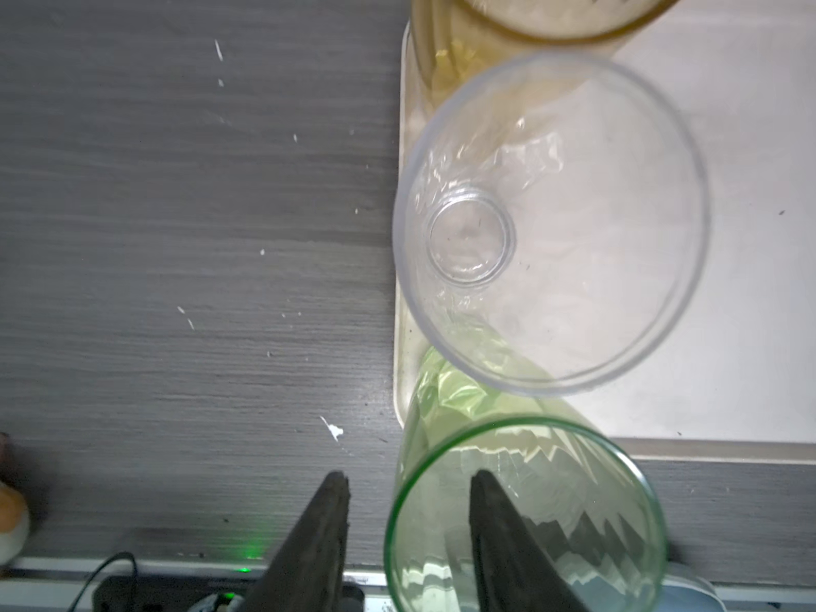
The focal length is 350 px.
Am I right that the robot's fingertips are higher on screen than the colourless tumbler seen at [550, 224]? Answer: no
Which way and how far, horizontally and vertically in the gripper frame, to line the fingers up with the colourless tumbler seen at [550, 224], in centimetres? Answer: 9.6 centimetres to the right / 2.6 centimetres up
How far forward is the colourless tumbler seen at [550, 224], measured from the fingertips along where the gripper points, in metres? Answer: 0.159 metres
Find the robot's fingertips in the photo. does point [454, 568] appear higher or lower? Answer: lower
